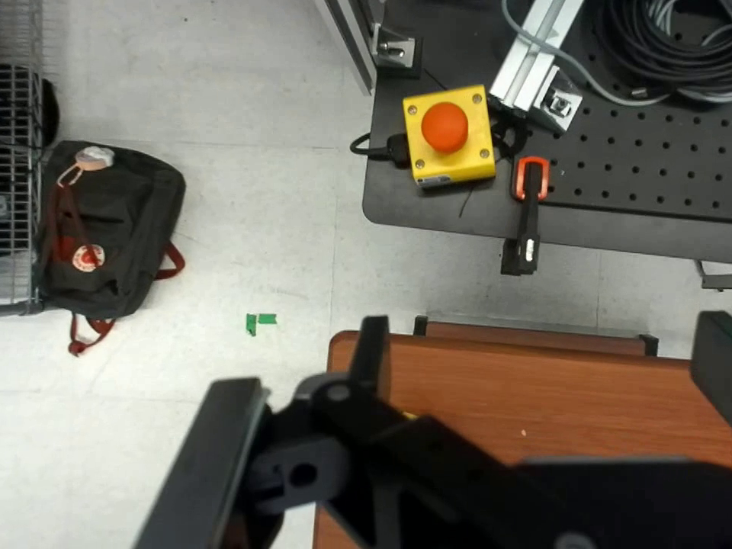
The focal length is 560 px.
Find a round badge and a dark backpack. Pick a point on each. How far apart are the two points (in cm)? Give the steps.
Round badge: pixel (88, 258), depth ≈ 122.3 cm
Dark backpack: pixel (113, 229), depth ≈ 121.5 cm
Offset across the image ≈ 8.8 cm
Depth offset = 122.3 - 121.5 = 0.8 cm
Total distance = √(offset across the image² + depth offset²) = √(8.8² + 0.8²) = 8.8 cm
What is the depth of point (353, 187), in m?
1.314
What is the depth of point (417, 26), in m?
0.543
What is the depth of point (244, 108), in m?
1.317
